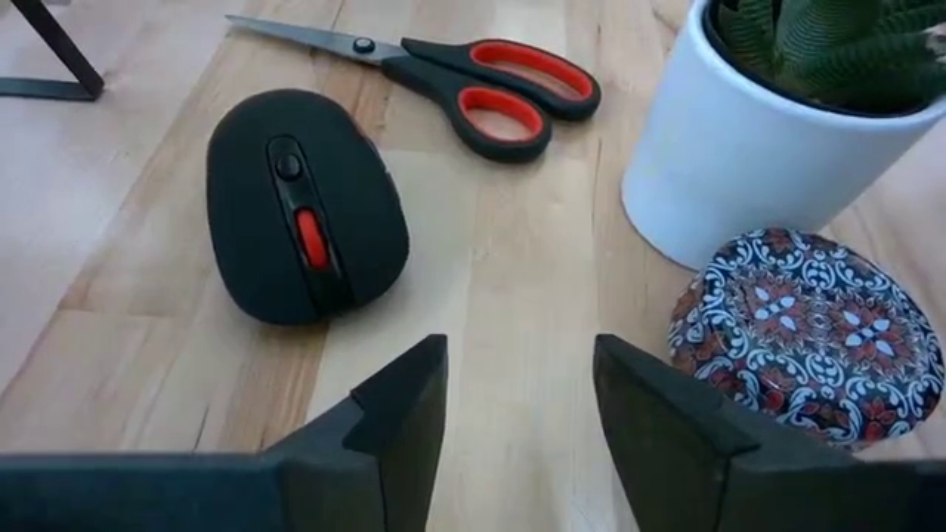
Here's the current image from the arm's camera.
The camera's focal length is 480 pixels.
Q: Which side of the image, right or left, is nearer to the black mouse?
A: left
Q: If you rotated the image a half turn, which side of the black mouse would the scissors be on, left or right?
A: left
Q: A gripper starting at the camera moves straight at a fixed speed. Which of the scissors or the black mouse takes more time to reach?
A: the scissors
Q: Counting pixel rows from the top of the image, which of the scissors or the black mouse has the higher row index?
A: the black mouse
Q: If the scissors were moved to exactly where the black mouse is, would it look bigger in the photo?
A: yes
